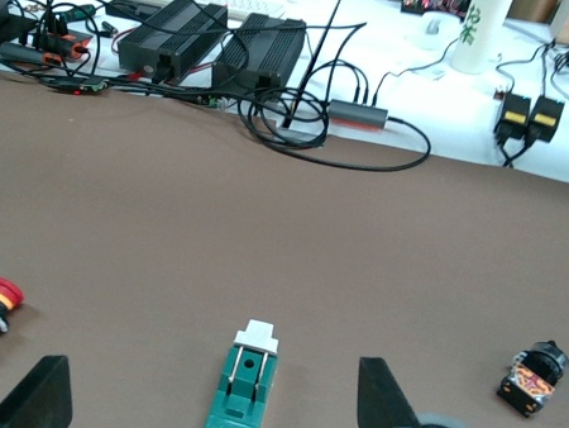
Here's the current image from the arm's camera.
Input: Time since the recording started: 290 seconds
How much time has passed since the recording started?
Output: 290 seconds
Input: How far does the camera sit from the point at 321,32? In m, please. Return JSON.
Output: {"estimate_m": 1.085}
Input: Can you tell how far the point at 177,353 is from the camera? In m, please. Return JSON.
Output: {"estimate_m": 0.471}
Input: How far away does the point at 359,9 sit from the point where this was shot? In m, please. Return JSON.
Output: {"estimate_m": 1.224}
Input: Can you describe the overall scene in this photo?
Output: A brown work surface fills most of the view, with a few small electrical-looking parts resting on it and two dark gripper fingers at the bottom edge. Behind it is a white surface cluttered with black cables, dark ribbed boxes and other electronics.
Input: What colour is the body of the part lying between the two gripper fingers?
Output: Green, or teal
Input: Which sits further from the lens, the point at 61,101 or the point at 237,415? Return JSON.
Output: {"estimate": "point at 61,101"}
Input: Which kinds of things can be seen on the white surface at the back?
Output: Black cables, dark ribbed boxes, small adapters, a pale cylinder
